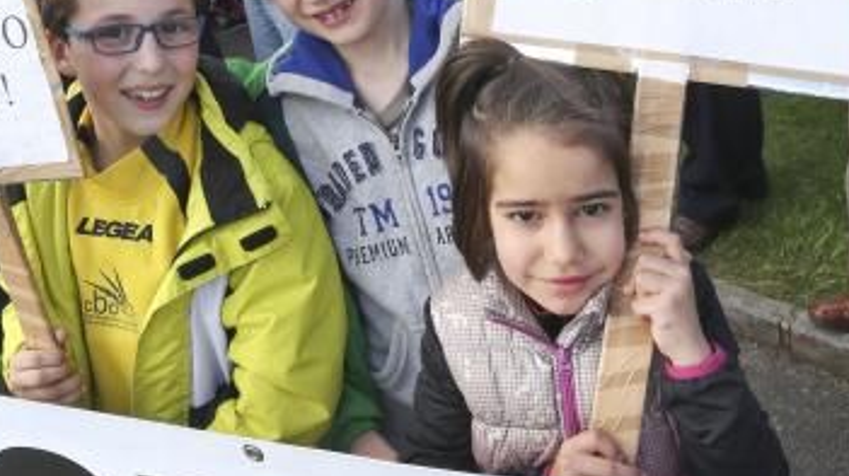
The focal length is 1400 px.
> What's the z-distance of the black trousers at pixel (x=722, y=153) from the camera?
3.02 m.
